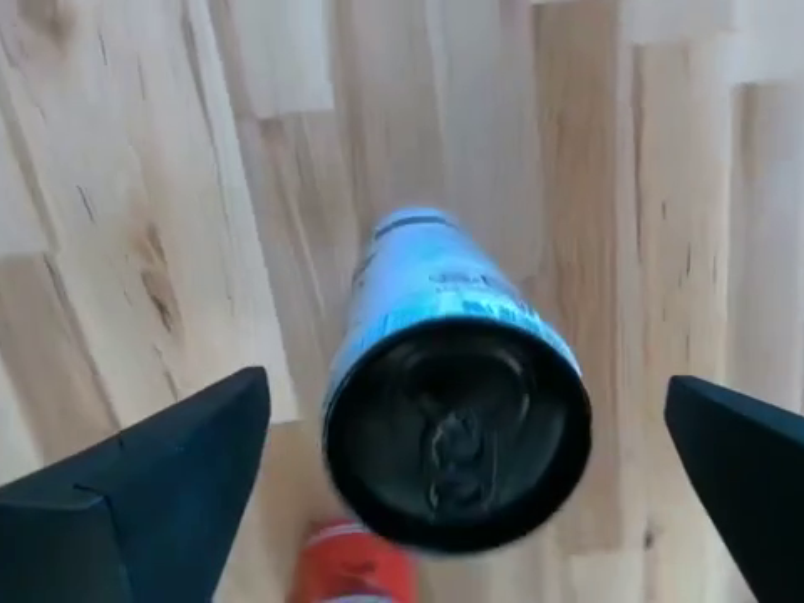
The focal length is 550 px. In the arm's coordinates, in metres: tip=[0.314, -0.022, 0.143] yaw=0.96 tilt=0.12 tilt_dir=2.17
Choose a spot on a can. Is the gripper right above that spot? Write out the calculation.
Can: at (458, 404)
Going straight down, the gripper lands at: (479, 392)
Error right in the picture: about -0.004 m
Error up in the picture: about -0.003 m
Picture right, in the arm's axes = (cos(yaw), sin(yaw)) = (cos(0.96), sin(0.96)) = (0.574, 0.819)
Picture up, in the arm's axes = (-sin(yaw), cos(yaw)) = (-0.819, 0.574)
Move = error right * picture right + error up * picture up = -0.004 * (0.574, 0.819) + (-0.003) * (-0.819, 0.574) = (0.000, -0.005) m
Target = tip + move = (0.314, -0.022) + (0.000, -0.005) = (0.314, -0.027) m
Distance to move = sqrt(0.000^2 + (-0.005)^2) = 0.005 m
Lined up (within 0.02 m)? 0.005 < 0.02, so yes
